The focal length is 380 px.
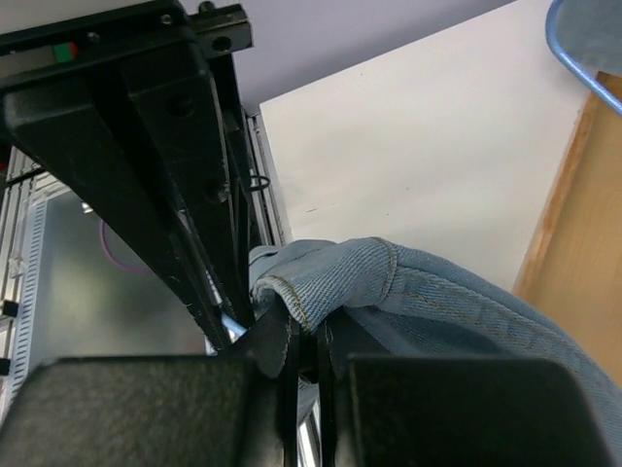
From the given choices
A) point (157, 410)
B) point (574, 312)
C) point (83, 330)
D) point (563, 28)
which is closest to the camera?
point (157, 410)

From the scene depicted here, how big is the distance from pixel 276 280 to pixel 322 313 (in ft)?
0.056

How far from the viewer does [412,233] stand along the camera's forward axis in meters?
0.567

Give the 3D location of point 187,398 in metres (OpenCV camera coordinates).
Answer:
(-0.011, 0.013, 0.031)

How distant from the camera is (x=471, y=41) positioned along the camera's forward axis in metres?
0.688

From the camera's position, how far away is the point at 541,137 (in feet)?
1.884

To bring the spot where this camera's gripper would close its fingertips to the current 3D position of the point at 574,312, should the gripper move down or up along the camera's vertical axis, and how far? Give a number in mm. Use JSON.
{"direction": "down", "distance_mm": 73}

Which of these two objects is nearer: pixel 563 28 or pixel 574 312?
pixel 574 312

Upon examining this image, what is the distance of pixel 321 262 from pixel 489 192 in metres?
0.521

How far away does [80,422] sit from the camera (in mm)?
30

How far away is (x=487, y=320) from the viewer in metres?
0.144

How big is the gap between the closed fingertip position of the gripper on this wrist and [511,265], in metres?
0.449

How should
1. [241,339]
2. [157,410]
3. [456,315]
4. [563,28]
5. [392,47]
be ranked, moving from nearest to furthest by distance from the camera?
[157,410], [241,339], [456,315], [563,28], [392,47]

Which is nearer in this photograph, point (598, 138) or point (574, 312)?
point (574, 312)

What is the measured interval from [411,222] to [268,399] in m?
0.551

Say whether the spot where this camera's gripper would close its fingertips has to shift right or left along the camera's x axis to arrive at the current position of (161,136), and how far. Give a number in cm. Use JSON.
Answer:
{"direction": "left", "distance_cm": 4.2}

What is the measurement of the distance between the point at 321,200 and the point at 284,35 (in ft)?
1.038

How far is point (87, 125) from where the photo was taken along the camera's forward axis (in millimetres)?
99

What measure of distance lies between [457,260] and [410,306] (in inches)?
16.99

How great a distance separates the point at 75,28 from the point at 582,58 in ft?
2.045

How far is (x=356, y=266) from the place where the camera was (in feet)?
0.378

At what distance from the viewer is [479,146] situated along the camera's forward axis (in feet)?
1.957

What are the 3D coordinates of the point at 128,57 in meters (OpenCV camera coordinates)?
(-0.049, -0.047, 0.099)

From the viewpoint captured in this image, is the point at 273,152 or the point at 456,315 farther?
the point at 273,152

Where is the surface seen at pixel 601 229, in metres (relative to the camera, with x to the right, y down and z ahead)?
(0.375, -0.011, 0.493)

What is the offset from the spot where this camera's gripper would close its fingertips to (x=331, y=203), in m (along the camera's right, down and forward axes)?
(0.030, -0.075, 0.476)

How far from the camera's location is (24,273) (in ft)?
2.448
